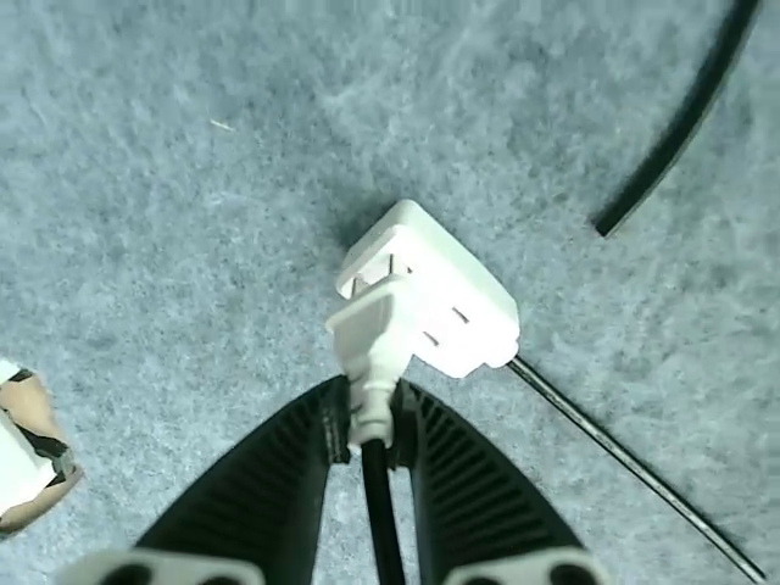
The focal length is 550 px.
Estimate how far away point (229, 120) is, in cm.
15.6
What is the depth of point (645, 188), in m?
0.145
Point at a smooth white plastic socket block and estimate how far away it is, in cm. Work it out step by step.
Location: (467, 317)
Opposite edges: (364, 235), (504, 363)
Span in pixels = √((504 − 364)² + (363 − 235)²) = 190 px
Real span ≈ 5.6 cm
Depth = focal length × real span ÷ span in pixels = 550 × 5.6 ÷ 190 = 16.2 cm
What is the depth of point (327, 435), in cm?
11.0
